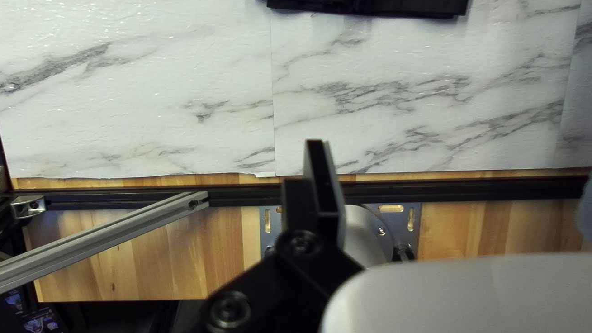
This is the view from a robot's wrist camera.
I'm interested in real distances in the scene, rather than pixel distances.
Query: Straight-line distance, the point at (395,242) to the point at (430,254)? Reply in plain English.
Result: The distance separating the point at (395,242) and the point at (430,254) is roughly 4.9 cm.
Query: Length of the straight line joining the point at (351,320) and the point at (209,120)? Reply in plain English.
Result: As the crow flies, the point at (351,320) to the point at (209,120) is 45.8 cm.
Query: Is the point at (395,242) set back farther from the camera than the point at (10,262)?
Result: Yes.
